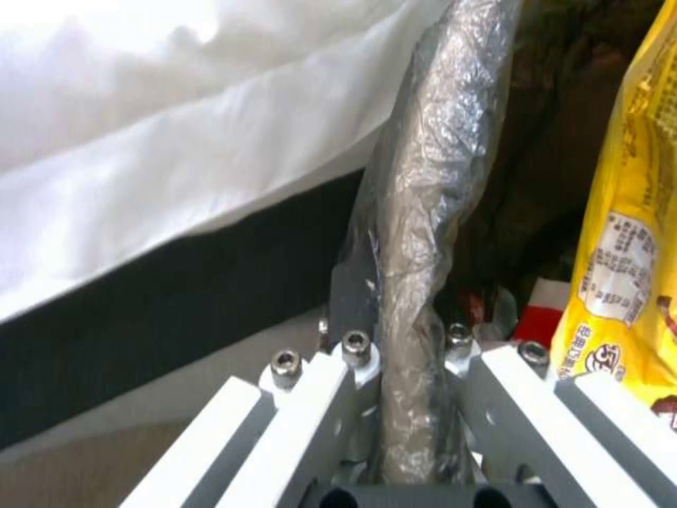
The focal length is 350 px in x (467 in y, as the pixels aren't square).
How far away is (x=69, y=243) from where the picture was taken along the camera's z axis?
14.5cm

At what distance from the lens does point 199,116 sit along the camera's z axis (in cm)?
14.8

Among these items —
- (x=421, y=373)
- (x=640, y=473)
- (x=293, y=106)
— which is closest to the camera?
(x=640, y=473)

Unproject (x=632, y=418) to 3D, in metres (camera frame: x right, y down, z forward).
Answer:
(0.058, 0.024, 0.066)

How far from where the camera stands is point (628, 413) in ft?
0.220

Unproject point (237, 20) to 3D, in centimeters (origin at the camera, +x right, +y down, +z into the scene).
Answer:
(-4.0, -7.1, 13.7)

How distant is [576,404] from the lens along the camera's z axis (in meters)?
0.073

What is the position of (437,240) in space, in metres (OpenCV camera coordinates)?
(0.026, -0.003, 0.088)

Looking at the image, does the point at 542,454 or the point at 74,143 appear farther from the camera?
the point at 74,143

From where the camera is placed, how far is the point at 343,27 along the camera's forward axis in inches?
6.26

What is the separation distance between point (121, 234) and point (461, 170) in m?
0.145

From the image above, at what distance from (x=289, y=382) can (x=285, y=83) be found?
0.112m

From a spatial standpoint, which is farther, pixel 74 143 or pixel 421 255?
pixel 74 143

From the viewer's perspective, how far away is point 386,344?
8.6 cm

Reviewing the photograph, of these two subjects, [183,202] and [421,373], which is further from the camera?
[183,202]

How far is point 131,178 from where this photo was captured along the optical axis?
0.145m

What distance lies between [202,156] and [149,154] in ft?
0.070

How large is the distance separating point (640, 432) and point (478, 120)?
0.062m

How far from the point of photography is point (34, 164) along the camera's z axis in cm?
12.9

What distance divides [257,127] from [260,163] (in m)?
0.013

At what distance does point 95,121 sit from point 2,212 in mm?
45

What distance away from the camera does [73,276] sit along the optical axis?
0.151 meters

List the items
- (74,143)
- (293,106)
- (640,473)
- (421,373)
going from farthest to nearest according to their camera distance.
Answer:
(293,106) > (74,143) > (421,373) > (640,473)
